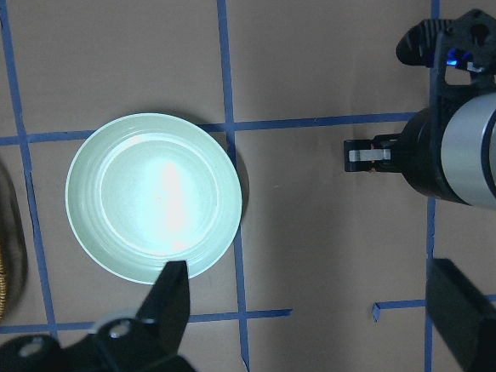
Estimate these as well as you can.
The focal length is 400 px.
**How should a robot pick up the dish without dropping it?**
Grip it gently by the rim and keep it level while lifting.

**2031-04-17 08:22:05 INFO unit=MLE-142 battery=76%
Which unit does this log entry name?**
The log entry names unit MLE-142.

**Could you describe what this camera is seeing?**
A round, pale green plate sits on a grey-brown surface marked with a grid of blue lines. A black and white device reaches in from the right, and dark gripper parts show along the bottom. Part of a dark brown object is just visible at the left edge.

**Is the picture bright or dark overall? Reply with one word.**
Bright

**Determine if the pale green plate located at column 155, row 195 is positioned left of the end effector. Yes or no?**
Yes.

